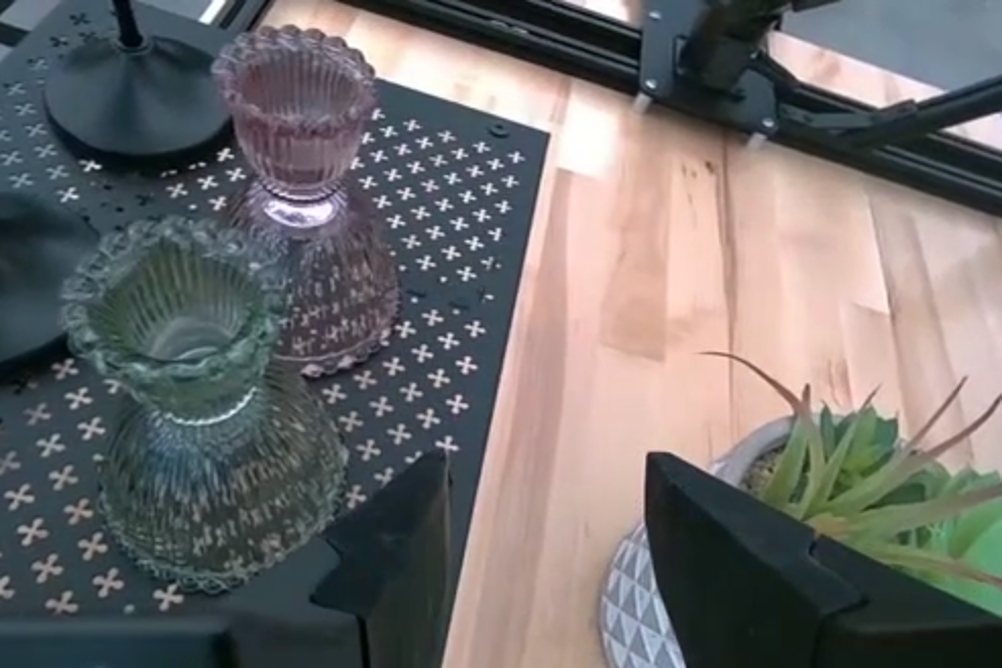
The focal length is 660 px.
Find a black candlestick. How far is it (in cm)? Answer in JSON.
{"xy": [131, 94], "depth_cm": 24.5}
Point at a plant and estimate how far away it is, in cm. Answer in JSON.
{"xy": [927, 518], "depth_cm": 20.7}
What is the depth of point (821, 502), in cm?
21.6
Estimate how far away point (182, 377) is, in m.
0.12
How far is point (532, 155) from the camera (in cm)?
29.7
